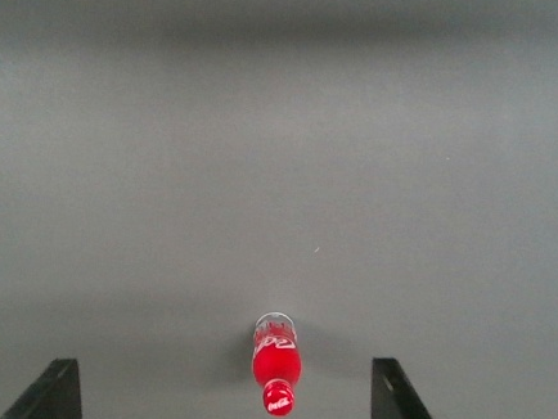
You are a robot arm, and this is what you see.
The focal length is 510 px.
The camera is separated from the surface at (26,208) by sixty-two centimetres.
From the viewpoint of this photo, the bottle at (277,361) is fifty-six centimetres away.
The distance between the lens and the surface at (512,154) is sixty-three centimetres.
